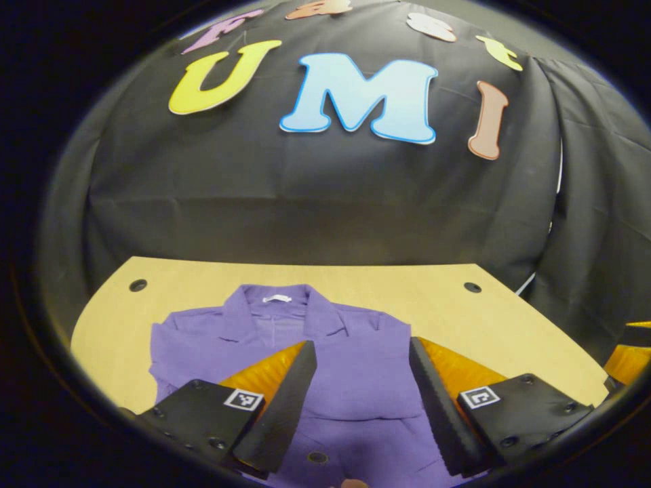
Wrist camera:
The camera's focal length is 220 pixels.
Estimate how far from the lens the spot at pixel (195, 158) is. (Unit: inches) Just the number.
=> 18.7
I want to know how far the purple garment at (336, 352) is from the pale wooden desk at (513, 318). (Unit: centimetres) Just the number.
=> 44.9
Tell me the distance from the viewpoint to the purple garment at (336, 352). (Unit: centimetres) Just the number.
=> 28.0
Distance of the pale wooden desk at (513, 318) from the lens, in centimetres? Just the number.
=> 35.4
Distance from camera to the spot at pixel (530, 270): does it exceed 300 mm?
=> yes
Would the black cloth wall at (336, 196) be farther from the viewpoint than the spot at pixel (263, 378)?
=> yes
